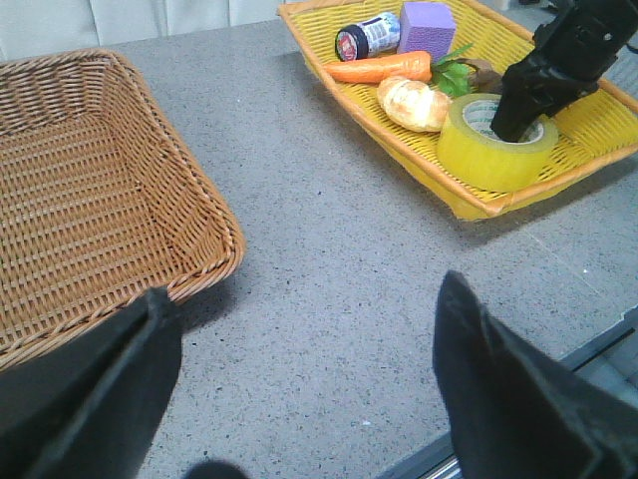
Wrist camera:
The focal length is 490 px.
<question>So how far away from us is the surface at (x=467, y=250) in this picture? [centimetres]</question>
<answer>44.6 cm.</answer>
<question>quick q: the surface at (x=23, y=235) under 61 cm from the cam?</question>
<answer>Yep.</answer>
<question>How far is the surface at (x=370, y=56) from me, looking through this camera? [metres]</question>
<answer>0.640 m.</answer>
